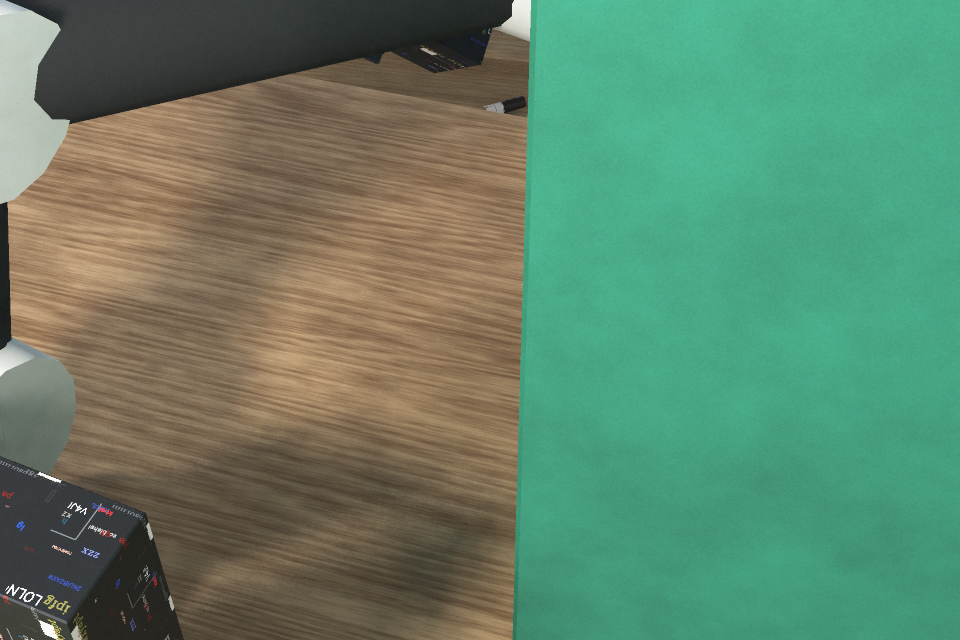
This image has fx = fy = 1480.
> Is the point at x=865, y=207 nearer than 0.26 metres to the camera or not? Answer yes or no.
no
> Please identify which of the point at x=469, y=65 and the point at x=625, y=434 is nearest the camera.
point at x=625, y=434
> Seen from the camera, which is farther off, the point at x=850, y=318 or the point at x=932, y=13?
point at x=850, y=318
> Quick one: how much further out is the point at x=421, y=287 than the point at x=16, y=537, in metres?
0.510
